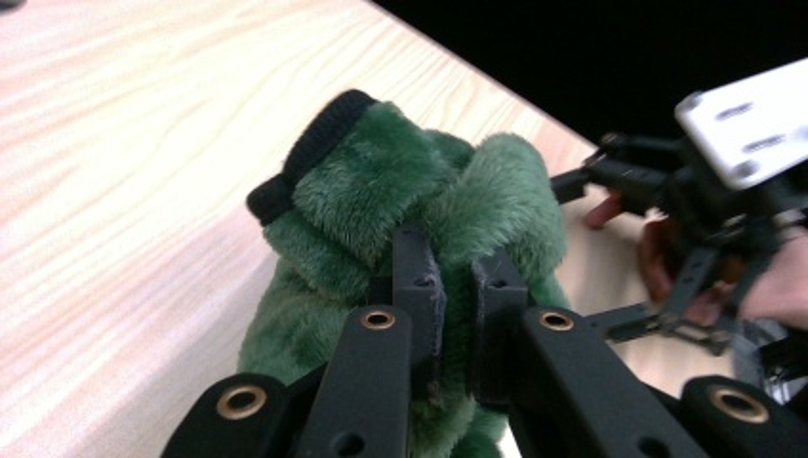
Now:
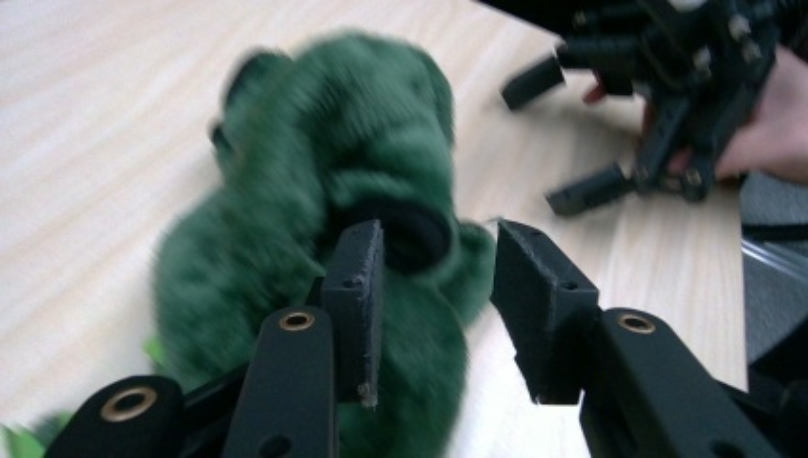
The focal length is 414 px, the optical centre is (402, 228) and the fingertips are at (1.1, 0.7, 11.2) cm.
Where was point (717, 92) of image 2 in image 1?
[742, 253]
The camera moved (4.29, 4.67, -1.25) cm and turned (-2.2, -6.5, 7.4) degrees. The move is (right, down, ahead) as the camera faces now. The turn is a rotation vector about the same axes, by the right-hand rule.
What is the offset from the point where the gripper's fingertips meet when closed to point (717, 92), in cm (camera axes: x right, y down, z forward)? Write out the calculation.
In image 1: (742, 253)
Lens distortion: small
With the camera's turn undone = (742, 253) rotated by (2.2, 6.5, -7.4) degrees = (829, 187)
Parallax in x = 829 - 717 = 112 px
Pixels from centre = 829 - 402 = 427 px
Depth = (focal length * move right - pixels from centre * move ahead) / parallax = (414 * 4.29 - 427 * (-1.25)) / 112 = (1776.06 - (-533.75)) / 112 = 2309.81 / 112 = 20.6 cm
Right of the camera: about 15.9 cm
Down from the camera: about -6.8 cm
Offset = (right, down, depth) - fingertips = (15.9, -6.8, 20.6) - (1.1, 0.7, 11.2) = (14.8, -7.5, 9.4) cm
Between the fingers? no
